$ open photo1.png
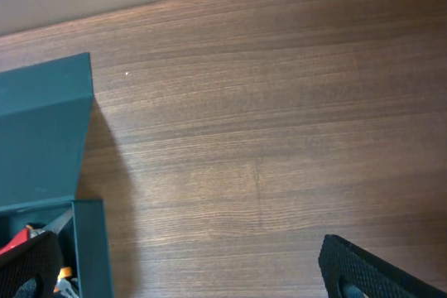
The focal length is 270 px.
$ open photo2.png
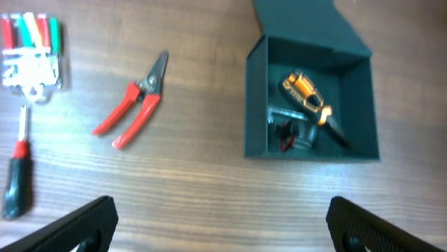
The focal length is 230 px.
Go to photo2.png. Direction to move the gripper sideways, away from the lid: left.
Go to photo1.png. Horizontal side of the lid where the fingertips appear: right
